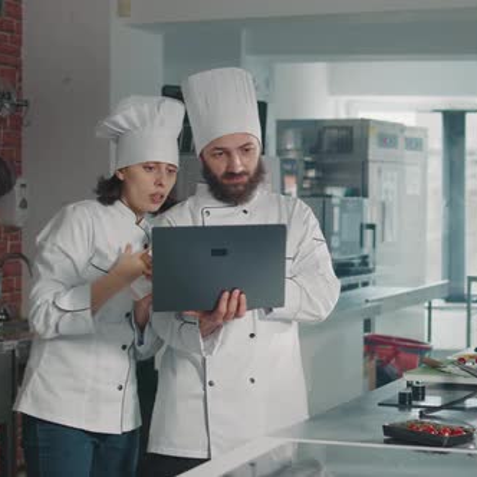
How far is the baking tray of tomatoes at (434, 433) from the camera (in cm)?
229.5
